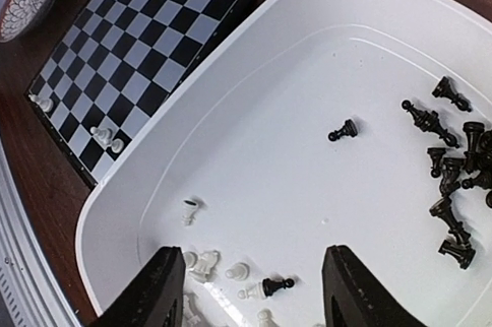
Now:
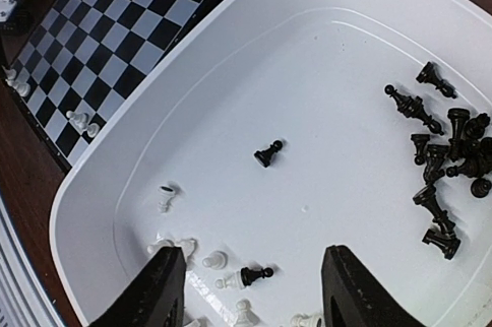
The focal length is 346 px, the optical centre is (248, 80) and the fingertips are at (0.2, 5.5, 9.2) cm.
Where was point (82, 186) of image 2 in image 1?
[108, 201]
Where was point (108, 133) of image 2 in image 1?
[133, 151]
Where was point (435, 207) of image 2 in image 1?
[451, 219]
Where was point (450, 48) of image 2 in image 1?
[465, 62]
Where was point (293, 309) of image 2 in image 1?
[313, 318]
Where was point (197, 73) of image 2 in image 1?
[220, 91]
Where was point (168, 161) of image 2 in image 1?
[191, 177]
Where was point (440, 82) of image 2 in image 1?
[455, 96]
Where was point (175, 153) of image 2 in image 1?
[198, 169]
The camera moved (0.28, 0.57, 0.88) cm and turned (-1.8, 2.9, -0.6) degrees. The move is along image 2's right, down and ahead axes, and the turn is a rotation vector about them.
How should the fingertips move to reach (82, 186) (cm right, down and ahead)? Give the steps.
In image 1: (108, 201)
Lens distortion: too large to triangulate
Depth by eye ≈ 25.3 cm
Right of the camera ≈ -13.6 cm
Down from the camera ≈ 8.7 cm
From the fingertips = (right, down, depth) − fingertips = (-13.6, 8.7, 25.3) − (0.2, 5.5, 9.2) = (-13.8, 3.2, 16.1) cm
Is that point where the fingertips would close? no
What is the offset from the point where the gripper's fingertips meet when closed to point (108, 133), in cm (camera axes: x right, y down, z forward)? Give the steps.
In image 1: (133, 151)
Lens distortion: too large to triangulate
Depth by eye ≈ 25.0 cm
Right of the camera ≈ -10.8 cm
Down from the camera ≈ 4.1 cm
From the fingertips = (right, down, depth) − fingertips = (-10.8, 4.1, 25.0) − (0.2, 5.5, 9.2) = (-11.0, -1.4, 15.8) cm
Is that point where the fingertips would close? no
